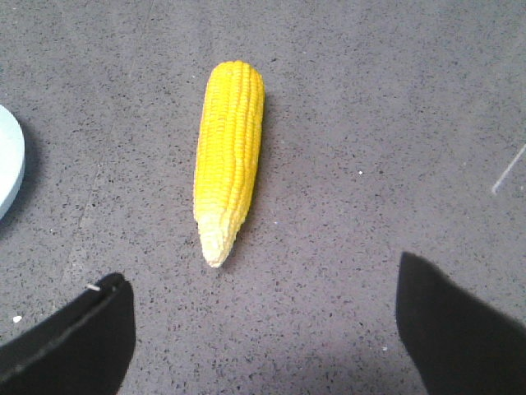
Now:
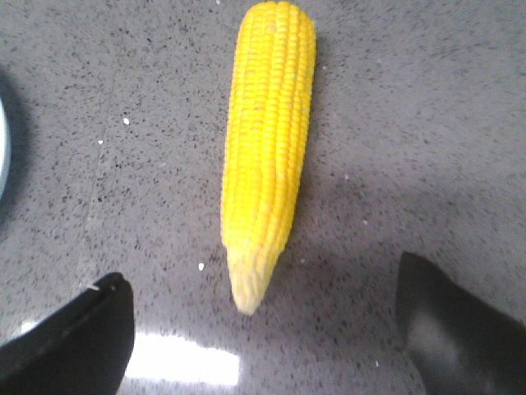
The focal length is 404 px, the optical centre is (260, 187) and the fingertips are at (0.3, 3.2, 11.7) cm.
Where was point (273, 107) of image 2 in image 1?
[232, 118]
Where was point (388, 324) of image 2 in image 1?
[336, 283]
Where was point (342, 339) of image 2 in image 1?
[298, 297]
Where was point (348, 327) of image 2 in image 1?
[302, 287]
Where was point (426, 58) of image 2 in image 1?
[348, 105]
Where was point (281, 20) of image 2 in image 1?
[237, 69]
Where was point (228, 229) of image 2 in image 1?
[198, 200]
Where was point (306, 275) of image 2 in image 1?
[265, 250]
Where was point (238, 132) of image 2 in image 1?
[206, 135]
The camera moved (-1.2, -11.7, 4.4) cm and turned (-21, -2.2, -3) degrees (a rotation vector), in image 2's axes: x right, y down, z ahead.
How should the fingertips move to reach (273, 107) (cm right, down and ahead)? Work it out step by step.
Match in image 1: (232, 118)
Lens distortion: small
Corrected for the turn = (232, 118) rotated by (21, 2.2, 3) degrees = (253, -54)
Parallax in y = -54 - 107 = -161 px
Pixels from centre = -54 - 187 = -241 px
Depth = (focal length * move down - pixels from centre * move ahead) / parallax = (404 * (-11.7) - (-241) * 4.4) / (-161) = (-4726.8 - (-1060.4)) / (-161) = -3666.4 / (-161) = 22.8 cm
Right of the camera = (x - centre x) * depth / focal length = (273 - 260) * 22.8 / 404 = 0.7 cm
Down from the camera = (y - centre y) * depth / focal length = (107 - 187) * 22.8 / 404 = -4.5 cm
Offset = (right, down, depth) - fingertips = (0.7, -4.5, 22.8) - (0.3, 3.2, 11.7) = (0.4, -7.7, 11.1) cm
Would the fingertips close on that exact spot? no
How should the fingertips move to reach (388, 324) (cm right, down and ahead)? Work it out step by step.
Match in image 1: (336, 283)
Lens distortion: small
Corrected for the turn = (336, 283) rotated by (21, 2.2, 3) degrees = (349, 137)
Parallax in y = 137 - 324 = -187 px
Pixels from centre = 137 - 187 = -50 px
Depth = (focal length * move down - pixels from centre * move ahead) / parallax = (404 * (-11.7) - (-50) * 4.4) / (-187) = (-4726.8 - (-220)) / (-187) = -4506.8 / (-187) = 24.1 cm
Right of the camera = (x - centre x) * depth / focal length = (388 - 260) * 24.1 / 404 = 7.6 cm
Down from the camera = (y - centre y) * depth / focal length = (324 - 187) * 24.1 / 404 = 8.2 cm
Offset = (right, down, depth) - fingertips = (7.6, 8.2, 24.1) - (0.3, 3.2, 11.7) = (7.3, 5.0, 12.4) cm
Would the fingertips close on that exact spot? no
